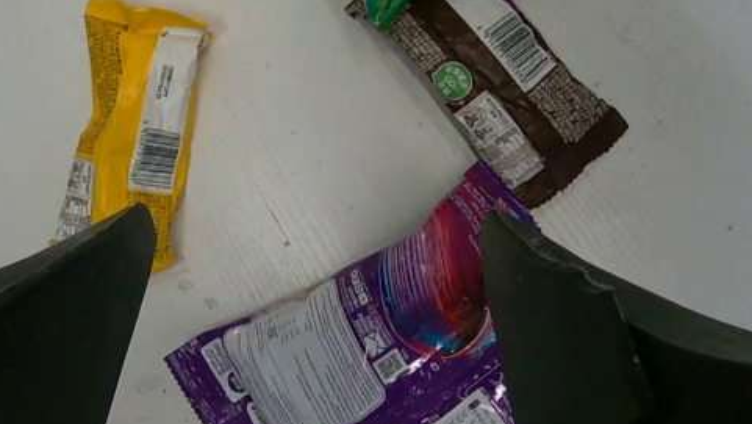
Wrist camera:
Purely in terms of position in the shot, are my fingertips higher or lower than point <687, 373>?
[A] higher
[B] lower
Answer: [A]
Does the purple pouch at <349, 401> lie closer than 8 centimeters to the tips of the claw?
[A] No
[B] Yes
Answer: [A]
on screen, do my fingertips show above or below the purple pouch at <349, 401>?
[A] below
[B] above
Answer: [B]
